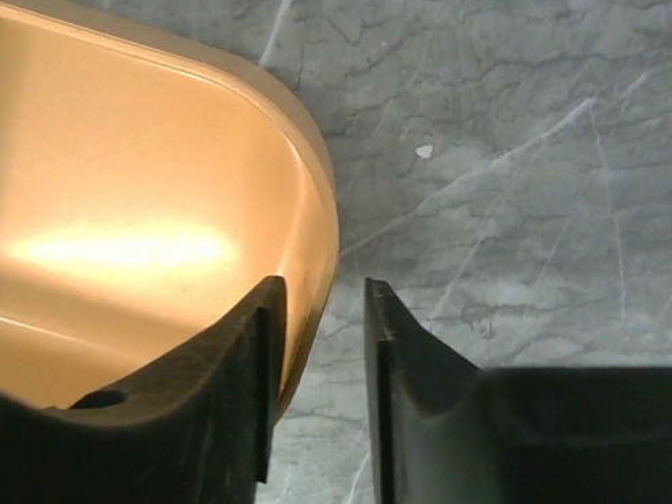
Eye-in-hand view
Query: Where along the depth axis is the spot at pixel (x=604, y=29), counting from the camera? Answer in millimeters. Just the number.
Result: 147
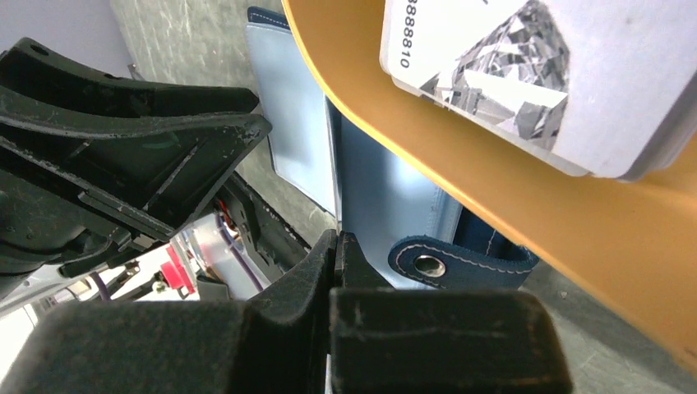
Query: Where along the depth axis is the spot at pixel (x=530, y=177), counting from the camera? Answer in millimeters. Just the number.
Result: 73
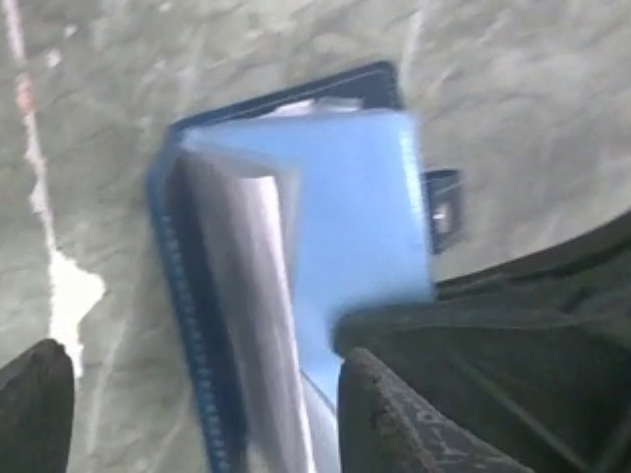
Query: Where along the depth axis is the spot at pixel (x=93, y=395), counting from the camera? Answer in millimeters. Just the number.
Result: 246
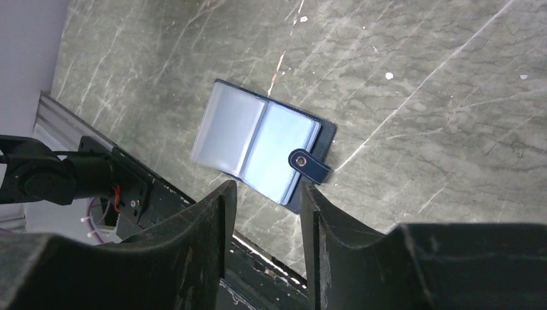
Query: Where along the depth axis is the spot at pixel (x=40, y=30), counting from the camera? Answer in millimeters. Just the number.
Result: 535
